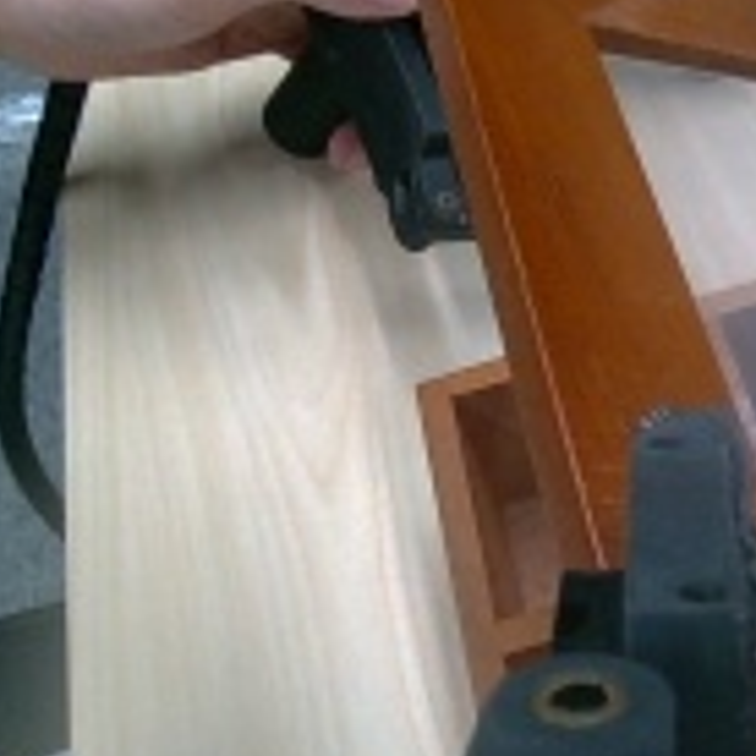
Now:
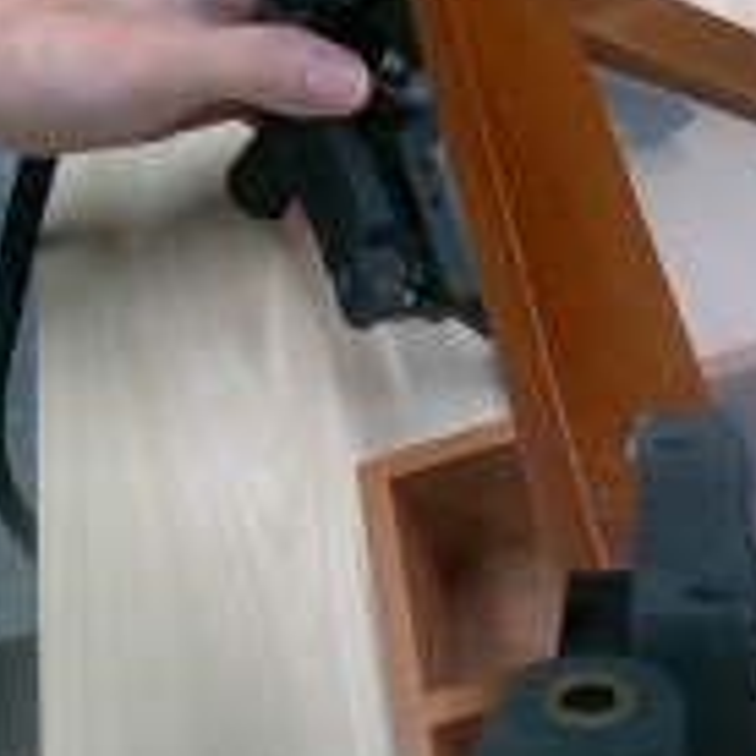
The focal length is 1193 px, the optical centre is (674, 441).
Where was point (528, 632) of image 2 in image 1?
hidden
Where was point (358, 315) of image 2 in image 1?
[413, 234]
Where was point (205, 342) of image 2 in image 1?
[241, 281]
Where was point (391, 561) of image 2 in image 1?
[458, 479]
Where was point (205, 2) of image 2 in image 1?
out of view
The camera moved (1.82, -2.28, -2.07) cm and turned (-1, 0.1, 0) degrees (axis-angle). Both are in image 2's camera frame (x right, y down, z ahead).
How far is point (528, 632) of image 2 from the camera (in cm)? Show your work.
In image 1: hidden, so can't triangulate
Depth ≈ 29.9 cm
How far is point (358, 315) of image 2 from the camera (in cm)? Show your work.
In image 1: (413, 234)
Lens distortion: small
With the camera's turn undone = (413, 234) rotated by (1, -0.1, 0) degrees = (410, 212)
Parallax in y = 212 − 315 = -103 px
Pixels from centre = 212 − 441 = -229 px
Depth = (focal length × move down − pixels from centre × move ahead) ÷ parallax = (1193 × (-2.28) − (-229) × (-2.07)) ÷ (-103) = (-2720.04 − 474.03) ÷ (-103) = -3194.07 ÷ (-103) = 31.0 cm
